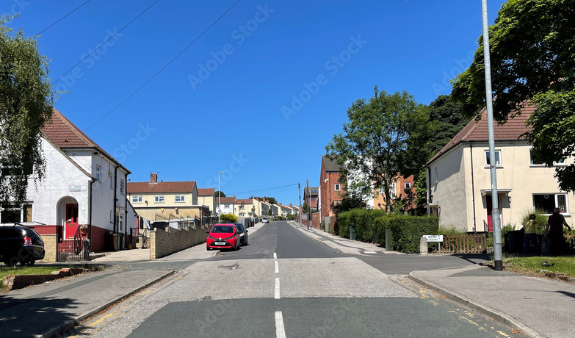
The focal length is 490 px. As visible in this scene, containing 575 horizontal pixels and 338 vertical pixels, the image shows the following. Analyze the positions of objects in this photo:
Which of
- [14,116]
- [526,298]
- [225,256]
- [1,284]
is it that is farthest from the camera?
[225,256]

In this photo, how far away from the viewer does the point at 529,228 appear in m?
19.6

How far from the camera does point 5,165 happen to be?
16.2 m

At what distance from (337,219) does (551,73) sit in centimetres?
3898

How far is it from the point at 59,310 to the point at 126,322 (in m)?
1.64

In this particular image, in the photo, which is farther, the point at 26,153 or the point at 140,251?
the point at 140,251

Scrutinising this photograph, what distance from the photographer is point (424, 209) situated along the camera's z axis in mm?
47624

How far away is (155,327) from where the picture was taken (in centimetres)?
802

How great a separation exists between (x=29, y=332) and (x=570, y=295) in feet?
32.5

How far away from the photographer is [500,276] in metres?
13.2

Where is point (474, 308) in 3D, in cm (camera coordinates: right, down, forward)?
(349, 260, 934)

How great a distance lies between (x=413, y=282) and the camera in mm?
13725

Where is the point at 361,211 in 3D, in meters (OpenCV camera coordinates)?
(6.26, 3.57, 41.85)

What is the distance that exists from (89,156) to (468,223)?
23.9m

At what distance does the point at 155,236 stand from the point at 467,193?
62.5 ft

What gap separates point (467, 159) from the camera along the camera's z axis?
102 ft

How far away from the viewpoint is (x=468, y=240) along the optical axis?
2316 cm

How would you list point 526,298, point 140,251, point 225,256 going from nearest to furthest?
1. point 526,298
2. point 225,256
3. point 140,251

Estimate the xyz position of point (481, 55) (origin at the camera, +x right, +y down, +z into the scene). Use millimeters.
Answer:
(6733, -3946, 17285)

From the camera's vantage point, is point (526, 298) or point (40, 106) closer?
point (526, 298)

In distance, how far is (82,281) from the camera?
14184 millimetres

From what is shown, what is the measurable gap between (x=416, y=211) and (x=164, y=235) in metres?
28.1

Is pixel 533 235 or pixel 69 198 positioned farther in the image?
pixel 69 198
